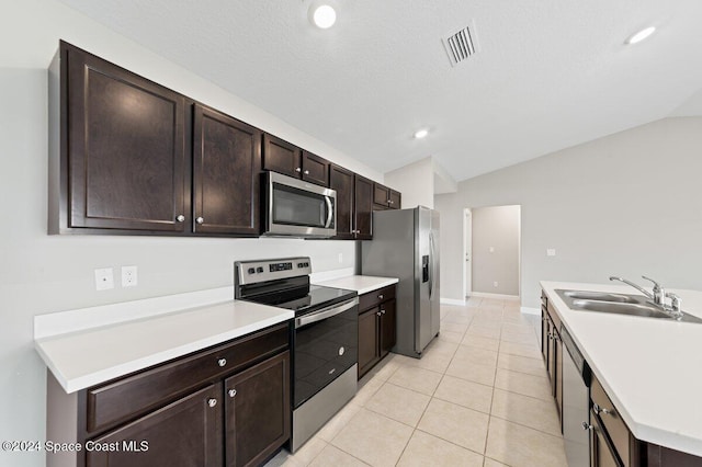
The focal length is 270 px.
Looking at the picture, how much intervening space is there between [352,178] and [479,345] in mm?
2688

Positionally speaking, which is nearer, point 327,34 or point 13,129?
point 13,129

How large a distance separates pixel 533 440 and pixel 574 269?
403 centimetres

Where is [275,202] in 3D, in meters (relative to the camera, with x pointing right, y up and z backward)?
(-0.54, 0.23, -1.95)

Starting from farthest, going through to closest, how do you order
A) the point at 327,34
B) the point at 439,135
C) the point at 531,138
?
1. the point at 531,138
2. the point at 439,135
3. the point at 327,34

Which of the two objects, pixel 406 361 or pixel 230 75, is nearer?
pixel 230 75

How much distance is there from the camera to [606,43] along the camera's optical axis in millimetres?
2184

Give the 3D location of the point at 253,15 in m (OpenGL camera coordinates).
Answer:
(-0.54, 1.21, -1.50)

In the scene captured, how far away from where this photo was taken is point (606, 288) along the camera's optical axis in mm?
2494

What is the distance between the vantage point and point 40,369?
123cm

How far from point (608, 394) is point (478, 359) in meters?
2.50

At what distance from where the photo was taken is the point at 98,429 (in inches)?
37.7

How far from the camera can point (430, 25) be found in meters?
1.74

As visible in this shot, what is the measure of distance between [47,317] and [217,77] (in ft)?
5.51

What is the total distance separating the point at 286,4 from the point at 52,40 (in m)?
1.14

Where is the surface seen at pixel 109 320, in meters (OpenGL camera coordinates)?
(-1.26, -0.45, -1.41)

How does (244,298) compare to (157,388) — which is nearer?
(157,388)

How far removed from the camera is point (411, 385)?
2.54 meters

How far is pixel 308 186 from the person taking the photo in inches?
88.0

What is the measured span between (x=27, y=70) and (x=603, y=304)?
12.1 ft

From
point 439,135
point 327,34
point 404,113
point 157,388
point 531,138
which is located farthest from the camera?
point 531,138

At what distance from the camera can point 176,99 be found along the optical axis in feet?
4.78

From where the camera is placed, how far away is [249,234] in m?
1.85
